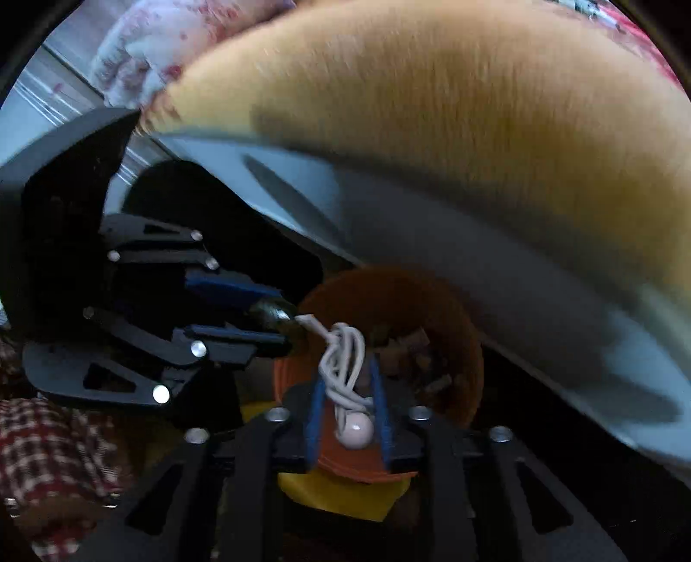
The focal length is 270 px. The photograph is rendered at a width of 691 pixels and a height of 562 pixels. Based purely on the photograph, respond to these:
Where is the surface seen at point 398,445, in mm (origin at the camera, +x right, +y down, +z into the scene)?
(15, 43, 70)

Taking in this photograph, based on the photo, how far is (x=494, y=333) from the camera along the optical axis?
313 millimetres

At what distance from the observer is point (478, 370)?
23.2cm

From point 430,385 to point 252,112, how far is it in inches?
17.21

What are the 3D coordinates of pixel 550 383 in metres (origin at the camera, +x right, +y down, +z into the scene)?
(0.299, 0.122, 0.294)

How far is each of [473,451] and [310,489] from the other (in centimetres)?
27.6

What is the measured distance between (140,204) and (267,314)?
21.7 centimetres

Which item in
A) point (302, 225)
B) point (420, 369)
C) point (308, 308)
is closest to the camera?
point (308, 308)

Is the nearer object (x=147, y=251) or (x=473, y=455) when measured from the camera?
(x=473, y=455)

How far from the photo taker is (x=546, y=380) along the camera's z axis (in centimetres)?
29.9

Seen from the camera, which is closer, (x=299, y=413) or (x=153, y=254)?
(x=299, y=413)

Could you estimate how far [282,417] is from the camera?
7.6 centimetres

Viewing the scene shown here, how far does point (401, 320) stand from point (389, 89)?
1.228ft

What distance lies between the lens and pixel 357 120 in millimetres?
90

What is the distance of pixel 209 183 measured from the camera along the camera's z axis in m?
0.278

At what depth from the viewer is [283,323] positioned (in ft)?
0.454

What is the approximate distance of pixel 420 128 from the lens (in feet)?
0.259

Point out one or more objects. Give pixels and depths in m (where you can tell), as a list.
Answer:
- pale bead (356, 430): 0.088 m
- tangled white cord (343, 368)
